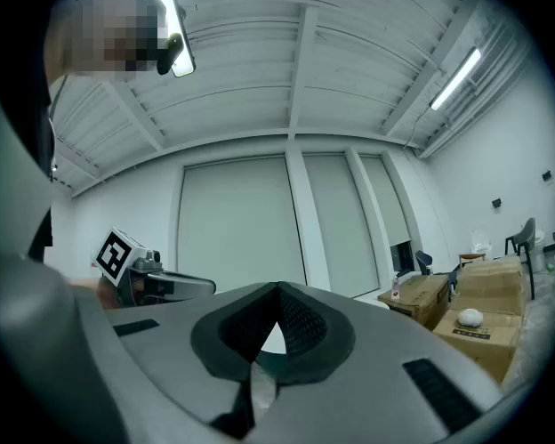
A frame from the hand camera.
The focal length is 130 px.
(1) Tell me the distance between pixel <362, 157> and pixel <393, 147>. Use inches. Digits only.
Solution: 35.4
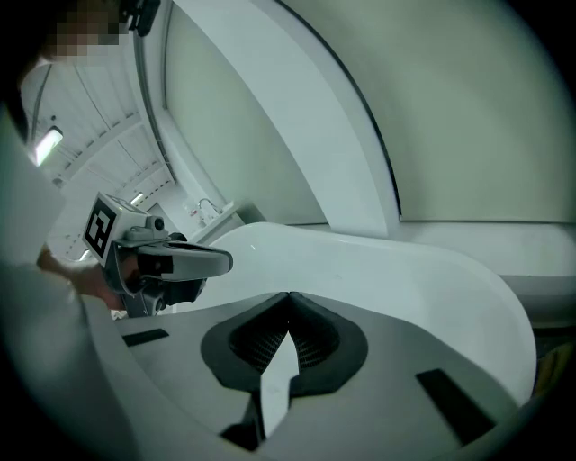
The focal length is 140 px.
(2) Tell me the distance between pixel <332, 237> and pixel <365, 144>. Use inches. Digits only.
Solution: 13.5
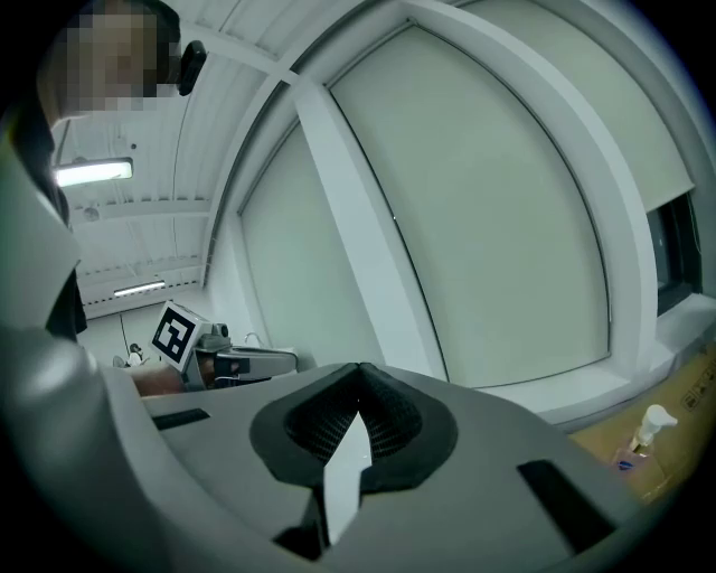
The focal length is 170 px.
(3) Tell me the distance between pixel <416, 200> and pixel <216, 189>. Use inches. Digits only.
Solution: 91.2
